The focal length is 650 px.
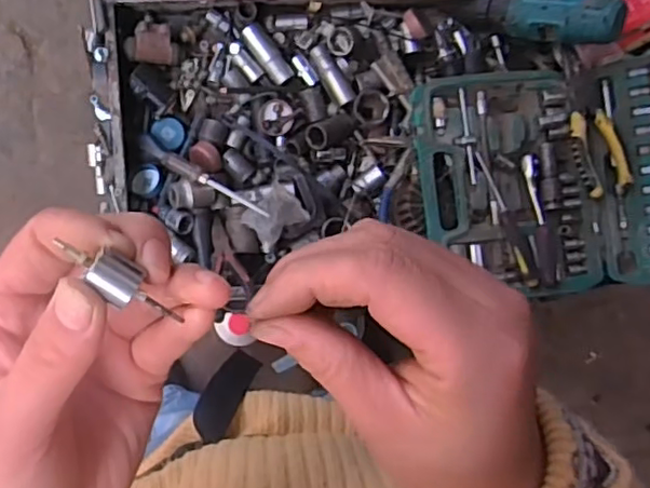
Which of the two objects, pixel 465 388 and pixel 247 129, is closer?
pixel 465 388

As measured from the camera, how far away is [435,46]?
0.785 m

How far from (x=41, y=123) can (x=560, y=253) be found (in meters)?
1.124

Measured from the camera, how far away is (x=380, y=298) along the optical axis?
196mm

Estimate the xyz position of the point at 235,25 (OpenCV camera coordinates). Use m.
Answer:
(-0.105, -0.252, 0.759)

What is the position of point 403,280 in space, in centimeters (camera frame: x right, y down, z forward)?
(2.3, 1.1, 19.7)

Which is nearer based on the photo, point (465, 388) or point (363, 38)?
point (465, 388)

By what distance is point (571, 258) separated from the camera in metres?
0.730

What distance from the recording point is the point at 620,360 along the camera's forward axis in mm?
1484

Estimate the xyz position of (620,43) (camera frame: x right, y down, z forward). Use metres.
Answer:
(0.316, -0.215, 0.742)

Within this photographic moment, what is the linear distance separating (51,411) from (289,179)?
0.568 metres

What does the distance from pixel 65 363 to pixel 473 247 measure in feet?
1.890

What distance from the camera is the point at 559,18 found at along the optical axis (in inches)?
27.23

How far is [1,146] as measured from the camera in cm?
137.3

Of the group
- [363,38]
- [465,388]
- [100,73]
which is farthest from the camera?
[363,38]

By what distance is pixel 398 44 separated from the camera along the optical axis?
2.575 feet

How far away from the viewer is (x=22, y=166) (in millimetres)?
1381

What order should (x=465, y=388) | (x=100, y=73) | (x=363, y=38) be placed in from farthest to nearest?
(x=363, y=38) > (x=100, y=73) > (x=465, y=388)

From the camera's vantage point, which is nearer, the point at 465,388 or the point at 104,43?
the point at 465,388

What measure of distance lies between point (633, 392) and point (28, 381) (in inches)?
61.17

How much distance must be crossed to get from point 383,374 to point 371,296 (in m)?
0.036

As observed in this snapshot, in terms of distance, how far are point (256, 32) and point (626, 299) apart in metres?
1.060

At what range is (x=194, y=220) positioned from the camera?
29.16 inches
